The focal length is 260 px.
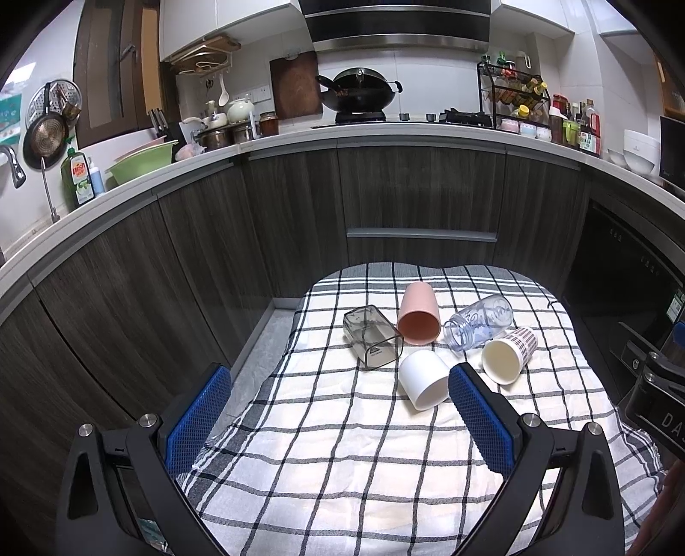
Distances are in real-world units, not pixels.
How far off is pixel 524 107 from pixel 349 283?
1145 mm

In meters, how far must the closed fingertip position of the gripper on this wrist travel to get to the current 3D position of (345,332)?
0.326

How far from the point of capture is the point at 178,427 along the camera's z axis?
6.2 centimetres

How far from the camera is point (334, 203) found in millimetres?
912

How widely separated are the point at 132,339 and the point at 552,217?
1.384 meters

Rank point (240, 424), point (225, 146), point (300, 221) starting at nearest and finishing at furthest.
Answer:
point (240, 424)
point (300, 221)
point (225, 146)

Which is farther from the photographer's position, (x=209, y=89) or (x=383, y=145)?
(x=209, y=89)

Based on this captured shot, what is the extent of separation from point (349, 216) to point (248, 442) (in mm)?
815

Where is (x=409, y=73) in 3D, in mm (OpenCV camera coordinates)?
(351, -1094, 952)

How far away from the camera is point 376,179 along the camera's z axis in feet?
2.731

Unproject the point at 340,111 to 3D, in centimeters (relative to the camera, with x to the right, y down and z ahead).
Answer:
(0.1, -74.1, 90.3)

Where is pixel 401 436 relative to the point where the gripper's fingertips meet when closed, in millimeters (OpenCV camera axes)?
(79, 152, 159)

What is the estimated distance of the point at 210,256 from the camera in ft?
2.512

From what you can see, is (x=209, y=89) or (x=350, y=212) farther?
(x=209, y=89)

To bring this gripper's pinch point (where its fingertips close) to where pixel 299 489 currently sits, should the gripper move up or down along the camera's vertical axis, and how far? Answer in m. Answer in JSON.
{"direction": "down", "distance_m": 0.197}

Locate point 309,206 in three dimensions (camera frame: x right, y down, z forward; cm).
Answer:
(-11.4, -31.2, 93.6)

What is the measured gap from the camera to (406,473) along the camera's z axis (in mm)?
247

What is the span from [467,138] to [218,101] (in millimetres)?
1288

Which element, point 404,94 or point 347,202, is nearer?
point 347,202

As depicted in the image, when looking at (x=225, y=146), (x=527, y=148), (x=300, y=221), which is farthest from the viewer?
(x=225, y=146)

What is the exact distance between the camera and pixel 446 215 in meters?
0.856

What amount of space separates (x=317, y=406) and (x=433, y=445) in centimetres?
16.9

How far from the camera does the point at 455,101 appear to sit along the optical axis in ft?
3.239

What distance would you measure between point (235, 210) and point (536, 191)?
1110 mm

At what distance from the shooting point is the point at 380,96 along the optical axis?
32.40 inches

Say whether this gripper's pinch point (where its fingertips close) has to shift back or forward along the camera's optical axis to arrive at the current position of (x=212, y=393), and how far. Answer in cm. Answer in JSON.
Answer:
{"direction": "back", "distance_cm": 4.5}

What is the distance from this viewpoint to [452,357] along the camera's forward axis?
387 mm
